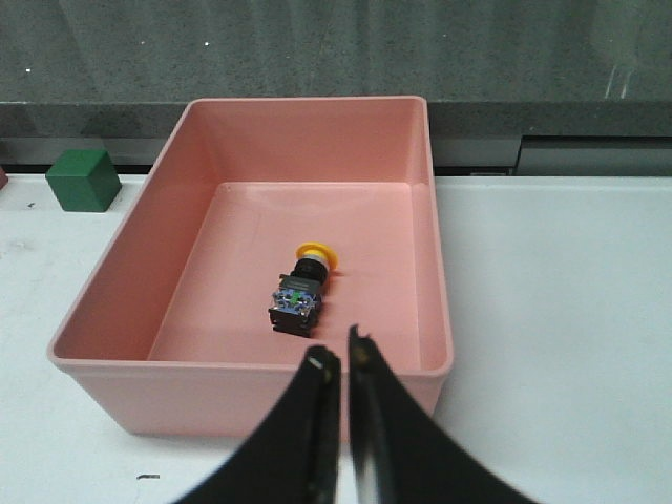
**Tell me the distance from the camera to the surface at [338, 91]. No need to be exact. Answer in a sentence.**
I'd say 54 cm.

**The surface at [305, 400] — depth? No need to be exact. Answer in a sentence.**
The surface at [305, 400] sits about 9 cm away.

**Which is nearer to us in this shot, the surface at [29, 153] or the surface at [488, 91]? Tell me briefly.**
Should be the surface at [488, 91].

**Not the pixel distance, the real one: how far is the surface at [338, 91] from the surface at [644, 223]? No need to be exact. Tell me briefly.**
Around 33 cm.

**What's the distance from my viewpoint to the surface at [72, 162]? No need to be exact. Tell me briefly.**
55 cm or so.

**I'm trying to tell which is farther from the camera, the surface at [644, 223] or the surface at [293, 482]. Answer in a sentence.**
My answer is the surface at [644, 223].

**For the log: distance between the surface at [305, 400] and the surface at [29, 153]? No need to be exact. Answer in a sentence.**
I get 64 cm.

